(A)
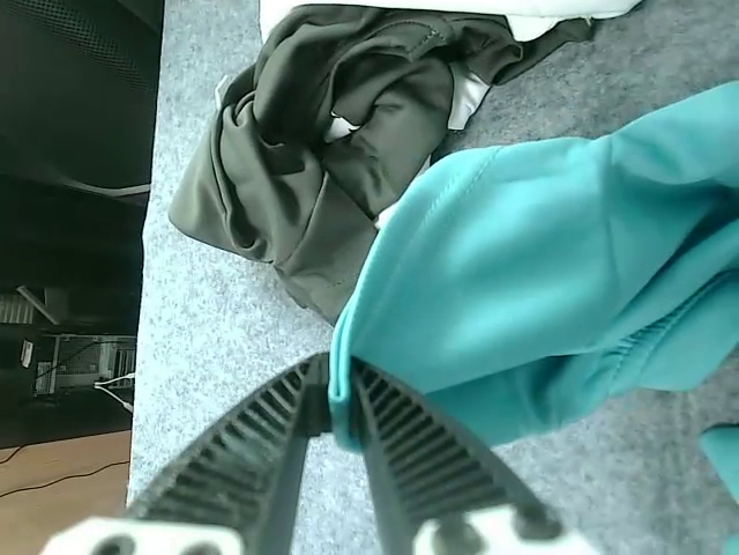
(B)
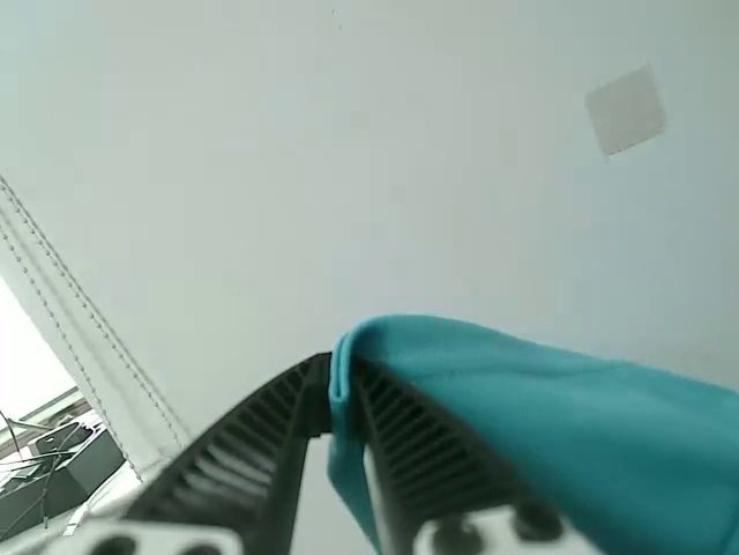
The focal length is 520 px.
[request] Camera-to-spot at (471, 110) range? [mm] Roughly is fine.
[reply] 480 millimeters
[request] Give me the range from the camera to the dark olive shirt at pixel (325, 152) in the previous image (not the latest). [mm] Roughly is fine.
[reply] 302 millimeters
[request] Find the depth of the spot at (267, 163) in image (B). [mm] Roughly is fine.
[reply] 504 millimeters
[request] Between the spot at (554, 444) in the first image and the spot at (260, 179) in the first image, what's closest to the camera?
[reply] the spot at (554, 444) in the first image
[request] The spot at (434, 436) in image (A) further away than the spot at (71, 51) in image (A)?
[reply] nope
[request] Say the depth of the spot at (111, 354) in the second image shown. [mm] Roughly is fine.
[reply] 571 millimeters
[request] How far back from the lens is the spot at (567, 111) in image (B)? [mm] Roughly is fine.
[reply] 471 millimeters
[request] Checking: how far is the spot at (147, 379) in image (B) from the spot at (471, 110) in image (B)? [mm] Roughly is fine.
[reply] 440 millimeters
